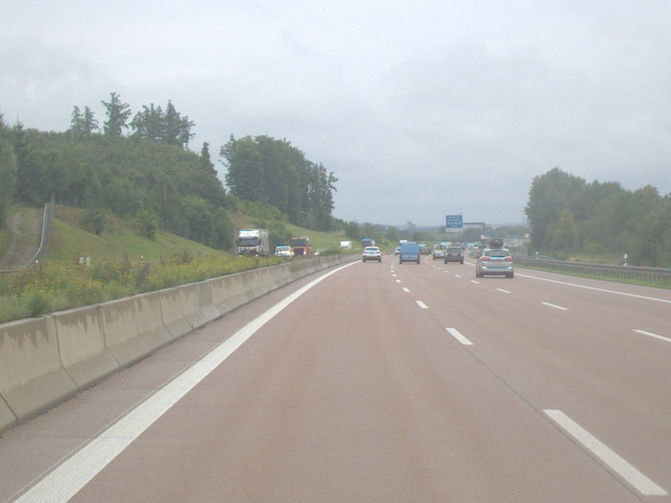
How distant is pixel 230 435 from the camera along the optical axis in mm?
15197

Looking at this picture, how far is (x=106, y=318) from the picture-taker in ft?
71.2

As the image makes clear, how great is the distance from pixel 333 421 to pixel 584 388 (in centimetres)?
486

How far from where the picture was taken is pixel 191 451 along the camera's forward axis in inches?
555

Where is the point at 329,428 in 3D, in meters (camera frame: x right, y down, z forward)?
(-0.05, 1.47, 15.87)

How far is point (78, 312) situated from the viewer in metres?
20.4

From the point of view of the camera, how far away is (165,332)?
27121 millimetres

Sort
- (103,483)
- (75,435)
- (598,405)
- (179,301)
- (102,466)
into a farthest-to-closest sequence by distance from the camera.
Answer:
1. (179,301)
2. (598,405)
3. (75,435)
4. (102,466)
5. (103,483)

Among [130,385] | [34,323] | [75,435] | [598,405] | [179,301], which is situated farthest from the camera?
[179,301]

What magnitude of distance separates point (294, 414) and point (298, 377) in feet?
15.4

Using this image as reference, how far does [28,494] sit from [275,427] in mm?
4484

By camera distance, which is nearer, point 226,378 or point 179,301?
point 226,378

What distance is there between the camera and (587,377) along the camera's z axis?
22317 mm

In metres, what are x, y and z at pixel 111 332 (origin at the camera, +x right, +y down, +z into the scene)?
(-2.56, 0.92, 21.81)

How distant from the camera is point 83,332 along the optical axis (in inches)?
777

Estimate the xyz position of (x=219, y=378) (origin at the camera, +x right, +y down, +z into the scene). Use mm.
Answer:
(-1317, 1424, 21531)

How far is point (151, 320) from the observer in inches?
1016

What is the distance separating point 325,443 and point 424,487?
2.60 metres

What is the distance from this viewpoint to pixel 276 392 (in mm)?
19493

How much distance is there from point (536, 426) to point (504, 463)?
107 inches

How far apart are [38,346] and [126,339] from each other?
6200mm

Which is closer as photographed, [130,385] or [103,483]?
[103,483]

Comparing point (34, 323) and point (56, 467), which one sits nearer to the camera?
point (56, 467)
